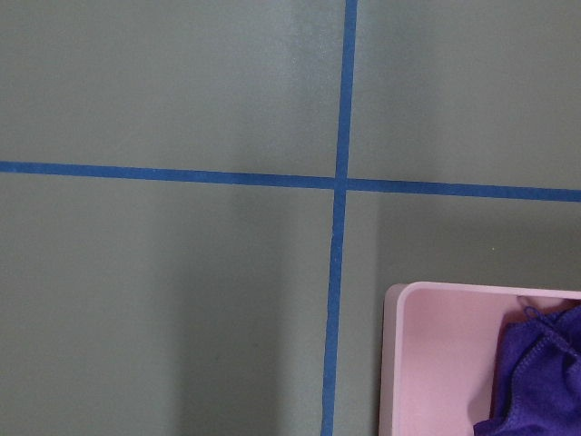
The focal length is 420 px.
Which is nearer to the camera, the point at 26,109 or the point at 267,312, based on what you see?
the point at 267,312

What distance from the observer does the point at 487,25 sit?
14.00 inches

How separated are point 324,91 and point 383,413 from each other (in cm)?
25.8

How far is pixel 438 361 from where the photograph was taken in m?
0.336

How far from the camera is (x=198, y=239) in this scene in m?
0.358

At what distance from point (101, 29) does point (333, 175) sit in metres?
0.247

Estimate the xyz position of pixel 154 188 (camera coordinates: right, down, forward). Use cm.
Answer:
(-11.8, -2.4, 36.4)

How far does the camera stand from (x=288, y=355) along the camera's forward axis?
346mm

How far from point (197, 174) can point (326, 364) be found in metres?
0.193

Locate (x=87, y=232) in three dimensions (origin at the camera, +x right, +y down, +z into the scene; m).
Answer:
(-0.177, 0.013, 0.365)

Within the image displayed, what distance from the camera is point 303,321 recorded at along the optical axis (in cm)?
34.8

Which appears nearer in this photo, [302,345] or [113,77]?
[302,345]

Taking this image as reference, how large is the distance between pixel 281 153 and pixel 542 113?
219mm

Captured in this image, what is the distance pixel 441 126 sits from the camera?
352 millimetres

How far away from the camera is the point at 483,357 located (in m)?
0.334

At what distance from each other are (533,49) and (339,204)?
0.208 meters

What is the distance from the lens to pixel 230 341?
35.0 centimetres

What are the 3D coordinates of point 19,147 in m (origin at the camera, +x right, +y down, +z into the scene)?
(-0.243, -0.062, 0.374)

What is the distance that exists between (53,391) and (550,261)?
16.85 inches

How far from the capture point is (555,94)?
1.141 ft
